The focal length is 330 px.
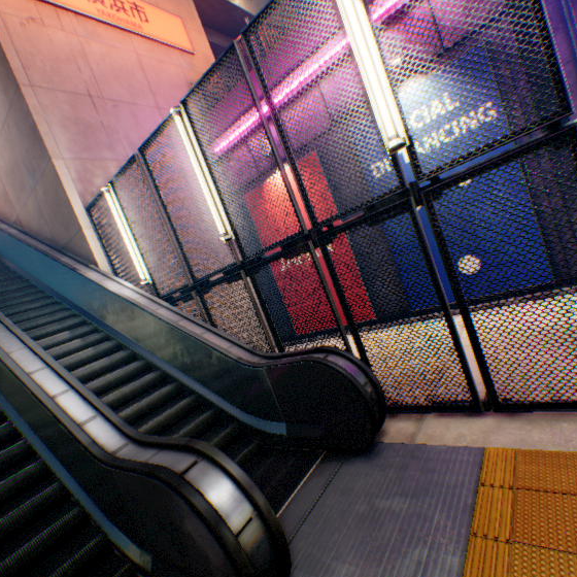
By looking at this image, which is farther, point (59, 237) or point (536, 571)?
point (59, 237)

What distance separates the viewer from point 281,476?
370cm

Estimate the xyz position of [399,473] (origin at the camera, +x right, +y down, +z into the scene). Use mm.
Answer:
(1062, 1781, 3084)

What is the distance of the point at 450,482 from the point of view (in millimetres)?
2757

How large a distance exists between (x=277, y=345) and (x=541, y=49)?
4059 mm

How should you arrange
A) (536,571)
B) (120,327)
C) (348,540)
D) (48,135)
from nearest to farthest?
(536,571), (348,540), (120,327), (48,135)

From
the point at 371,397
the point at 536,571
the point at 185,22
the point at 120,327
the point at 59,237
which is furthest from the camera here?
the point at 185,22

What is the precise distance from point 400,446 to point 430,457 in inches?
14.9

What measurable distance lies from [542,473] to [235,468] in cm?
238

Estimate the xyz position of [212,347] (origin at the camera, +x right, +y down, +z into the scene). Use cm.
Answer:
(-108, 85, 464)

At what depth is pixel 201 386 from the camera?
16.6ft

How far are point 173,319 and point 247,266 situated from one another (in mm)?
1541

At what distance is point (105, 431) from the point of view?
123 inches

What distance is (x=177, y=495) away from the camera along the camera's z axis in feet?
6.72

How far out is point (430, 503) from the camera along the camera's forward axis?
2.63 m

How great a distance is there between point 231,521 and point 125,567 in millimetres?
1881

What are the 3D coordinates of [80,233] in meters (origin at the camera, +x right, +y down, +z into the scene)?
(-4.38, -1.14, 7.00)

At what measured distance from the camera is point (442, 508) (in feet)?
8.33

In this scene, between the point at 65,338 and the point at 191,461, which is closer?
the point at 191,461

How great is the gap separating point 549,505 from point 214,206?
4.65 m

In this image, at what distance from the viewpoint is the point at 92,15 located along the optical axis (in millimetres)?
8299

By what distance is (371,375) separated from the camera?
3.66 metres

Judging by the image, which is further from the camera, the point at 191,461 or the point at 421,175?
the point at 421,175
